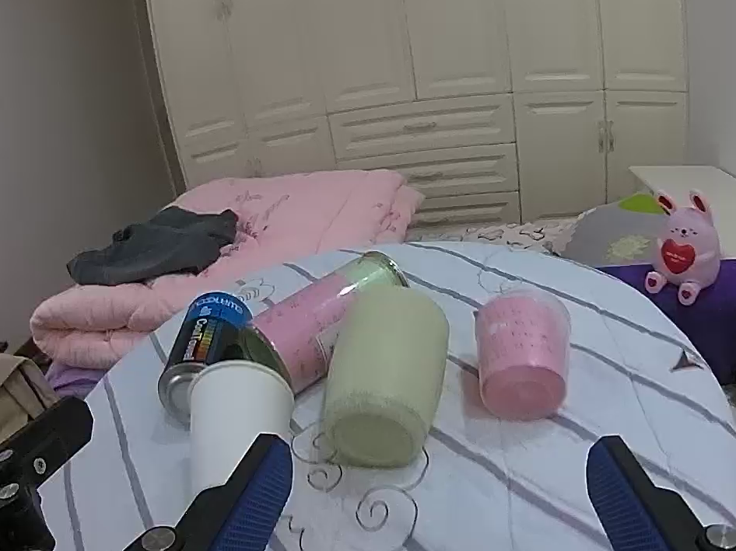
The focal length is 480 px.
Query: Reading this image like a line of English text, which would you reach first, the pink cup near x=519, y=361 or the pale green cup near x=384, y=385?
1. the pale green cup
2. the pink cup
Result: 1. the pale green cup
Query: In a pixel editor, which arrow, right or left, would you hold to drag a marker placed on the pink cup near x=519, y=361 over to the pale green cup near x=384, y=385?
1. right
2. left
Result: 2. left
